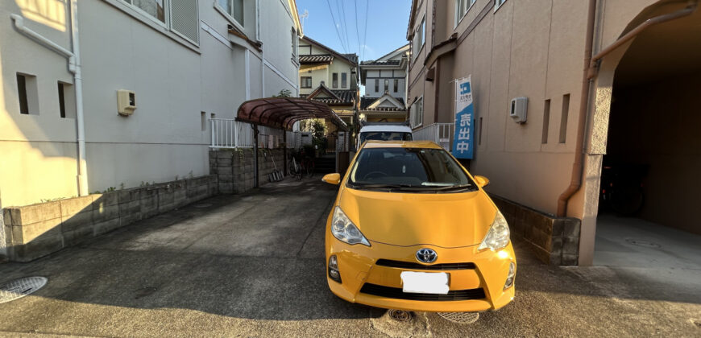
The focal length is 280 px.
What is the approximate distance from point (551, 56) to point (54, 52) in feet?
21.7

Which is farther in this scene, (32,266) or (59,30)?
(59,30)

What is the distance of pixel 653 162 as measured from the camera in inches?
206

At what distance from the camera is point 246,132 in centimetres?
832

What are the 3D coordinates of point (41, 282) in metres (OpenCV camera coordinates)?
(-3.16, 1.16, 2.81)

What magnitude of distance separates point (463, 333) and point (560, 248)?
196 centimetres

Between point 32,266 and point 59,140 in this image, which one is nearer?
point 32,266

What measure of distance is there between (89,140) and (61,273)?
2104 mm

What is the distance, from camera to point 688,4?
239 cm

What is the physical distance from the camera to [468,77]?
20.3 feet

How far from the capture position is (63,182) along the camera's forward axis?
3.82 metres

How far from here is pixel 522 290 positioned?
270cm

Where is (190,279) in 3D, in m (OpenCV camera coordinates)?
(-1.66, 1.15, 2.86)

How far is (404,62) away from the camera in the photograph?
21844mm

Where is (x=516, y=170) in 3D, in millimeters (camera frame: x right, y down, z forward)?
(2685, 20, 4465)

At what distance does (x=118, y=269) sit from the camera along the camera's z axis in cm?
307

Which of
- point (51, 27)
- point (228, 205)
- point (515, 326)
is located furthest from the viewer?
point (228, 205)

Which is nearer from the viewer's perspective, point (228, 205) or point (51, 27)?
point (51, 27)

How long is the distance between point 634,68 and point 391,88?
20998 millimetres

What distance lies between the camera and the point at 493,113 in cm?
544

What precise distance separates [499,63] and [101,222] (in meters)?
7.25

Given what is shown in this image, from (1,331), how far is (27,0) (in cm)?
377

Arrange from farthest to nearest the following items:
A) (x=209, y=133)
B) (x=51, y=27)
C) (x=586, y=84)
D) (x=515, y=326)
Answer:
(x=209, y=133)
(x=51, y=27)
(x=586, y=84)
(x=515, y=326)
